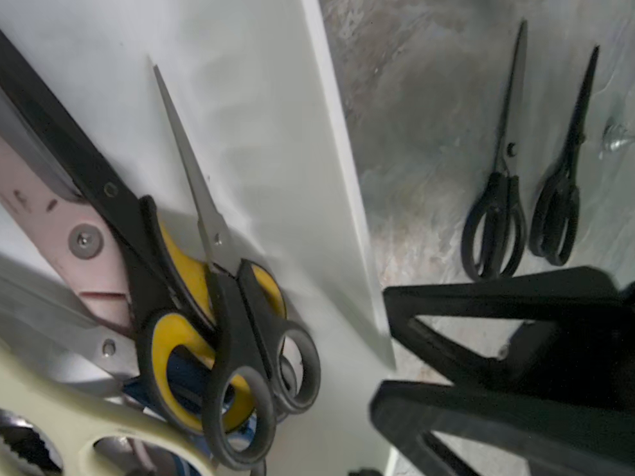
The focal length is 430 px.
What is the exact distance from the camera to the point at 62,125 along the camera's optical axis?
4.93 inches

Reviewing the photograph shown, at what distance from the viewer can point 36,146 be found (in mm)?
124

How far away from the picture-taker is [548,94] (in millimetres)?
372

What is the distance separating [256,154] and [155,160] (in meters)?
0.038

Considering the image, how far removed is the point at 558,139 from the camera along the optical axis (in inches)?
15.38

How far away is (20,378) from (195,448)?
0.066 meters

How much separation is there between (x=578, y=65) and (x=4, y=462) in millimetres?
461

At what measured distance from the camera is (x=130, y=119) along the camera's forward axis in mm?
147

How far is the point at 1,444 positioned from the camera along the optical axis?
0.122m

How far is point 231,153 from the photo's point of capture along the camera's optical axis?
6.60 inches

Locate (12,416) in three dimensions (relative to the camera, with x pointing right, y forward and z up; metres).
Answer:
(-0.099, 0.126, -0.054)

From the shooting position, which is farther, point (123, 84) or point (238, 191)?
point (238, 191)

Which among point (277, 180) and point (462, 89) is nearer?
point (277, 180)

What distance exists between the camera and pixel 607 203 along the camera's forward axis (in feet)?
1.556

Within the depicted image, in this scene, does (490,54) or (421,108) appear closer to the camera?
(421,108)

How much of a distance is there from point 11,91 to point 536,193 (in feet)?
1.221

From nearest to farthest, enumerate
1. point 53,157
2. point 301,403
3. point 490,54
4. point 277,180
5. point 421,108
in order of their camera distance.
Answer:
1. point 53,157
2. point 277,180
3. point 301,403
4. point 421,108
5. point 490,54

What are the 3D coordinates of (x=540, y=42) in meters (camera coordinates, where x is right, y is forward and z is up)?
(0.163, 0.355, 0.137)

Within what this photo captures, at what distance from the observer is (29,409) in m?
0.122

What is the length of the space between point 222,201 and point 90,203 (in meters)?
0.056

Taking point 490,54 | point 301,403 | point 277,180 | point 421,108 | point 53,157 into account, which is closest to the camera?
point 53,157

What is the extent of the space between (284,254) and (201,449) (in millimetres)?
78

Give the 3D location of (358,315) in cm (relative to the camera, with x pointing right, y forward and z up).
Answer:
(1.4, 17.2, -2.9)
